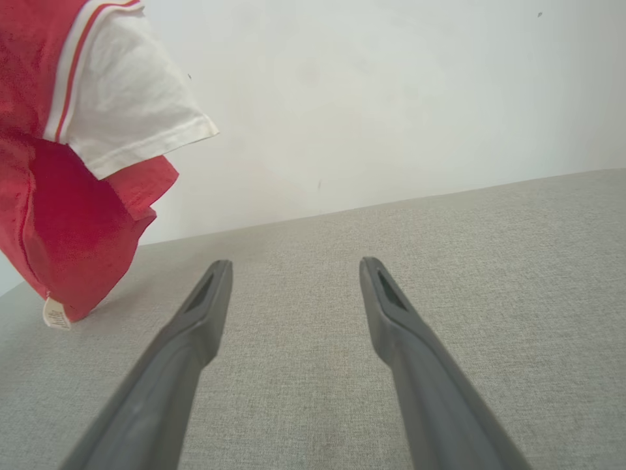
**Question:** quick q: the surface at (x=589, y=133) under 24 cm from the cam?
**Answer:** No

**Question:** For this image, determine the depth of the surface at (x=438, y=136). Tell me briefly.
**Answer:** 59.6 cm from the camera.

**Question:** Which has the lower depth value, the surface at (x=392, y=69) or the surface at (x=327, y=275)? Tell me briefly.
**Answer:** Should be the surface at (x=327, y=275).

**Question:** Less than 30 cm between the lens and the surface at (x=252, y=160)?
**Answer:** No

**Question:** Distance between the surface at (x=327, y=275) and the surface at (x=438, y=136) please
Tell me briefly.
**Answer:** Just about 40.8 cm.

**Question:** What distance separates the surface at (x=329, y=450) from the camera? Tell me briefly.
**Answer:** Estimated at 18.1 cm.

**Question:** Camera-to-surface at (x=150, y=450) range? Tell me briefly.
**Answer:** About 5.4 cm from the camera.

